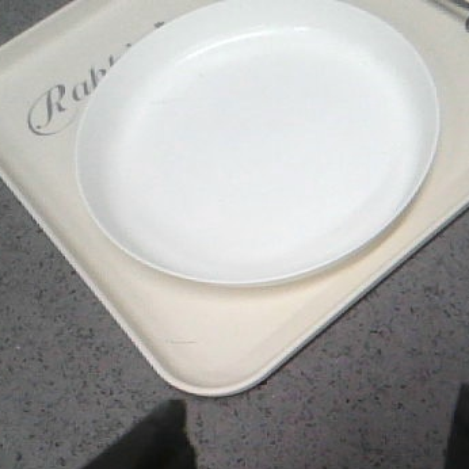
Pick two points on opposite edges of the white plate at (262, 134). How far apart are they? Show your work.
Real size ≈ 18.2 cm
Opposite edges: (76, 142), (435, 142)
Apparent size = 435 - 76 = 359 px
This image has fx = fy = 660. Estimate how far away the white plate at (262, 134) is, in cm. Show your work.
Distance from the camera = focal length * real size / apparent size = 660 * 18.2 / 359 = 33.5 cm
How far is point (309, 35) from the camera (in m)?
0.38
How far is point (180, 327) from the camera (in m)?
0.31
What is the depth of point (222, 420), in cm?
28.8
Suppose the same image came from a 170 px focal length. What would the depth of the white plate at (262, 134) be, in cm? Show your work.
Distance from the camera = focal length * real size / apparent size = 170 * 18.2 / 359 = 8.6 cm
